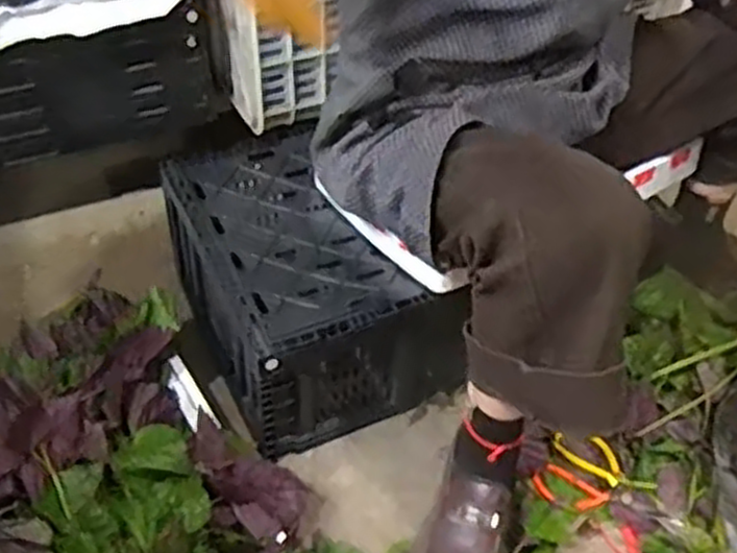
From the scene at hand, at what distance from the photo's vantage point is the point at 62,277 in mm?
1330

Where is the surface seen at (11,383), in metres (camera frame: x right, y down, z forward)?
(-0.391, 0.117, 0.888)

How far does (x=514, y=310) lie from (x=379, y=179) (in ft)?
0.773

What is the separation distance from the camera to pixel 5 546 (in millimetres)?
781

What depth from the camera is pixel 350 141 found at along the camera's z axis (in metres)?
0.997

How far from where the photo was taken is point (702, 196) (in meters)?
1.236

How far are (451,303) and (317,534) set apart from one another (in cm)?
32.2

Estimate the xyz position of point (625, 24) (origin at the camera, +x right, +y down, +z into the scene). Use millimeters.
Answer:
(329, -325, 1115)

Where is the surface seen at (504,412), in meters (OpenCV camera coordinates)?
(0.145, 0.148, 0.922)

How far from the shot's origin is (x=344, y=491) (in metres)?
1.059

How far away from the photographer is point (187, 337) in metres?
1.185

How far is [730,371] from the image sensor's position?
1.152m

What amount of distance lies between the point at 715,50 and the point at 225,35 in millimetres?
677

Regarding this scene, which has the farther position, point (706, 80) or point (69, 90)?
point (69, 90)

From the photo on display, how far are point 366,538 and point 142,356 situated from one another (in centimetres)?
34.9

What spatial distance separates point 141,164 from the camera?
1.448 metres

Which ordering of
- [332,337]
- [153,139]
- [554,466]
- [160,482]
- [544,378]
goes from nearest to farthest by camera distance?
1. [544,378]
2. [160,482]
3. [332,337]
4. [554,466]
5. [153,139]

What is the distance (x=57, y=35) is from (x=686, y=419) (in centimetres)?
98.3

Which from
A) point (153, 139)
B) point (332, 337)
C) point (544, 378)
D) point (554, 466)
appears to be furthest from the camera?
point (153, 139)

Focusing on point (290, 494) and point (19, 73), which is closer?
point (290, 494)

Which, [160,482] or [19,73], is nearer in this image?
[160,482]

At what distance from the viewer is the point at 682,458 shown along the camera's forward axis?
3.633 ft

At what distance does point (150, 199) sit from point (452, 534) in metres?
0.785
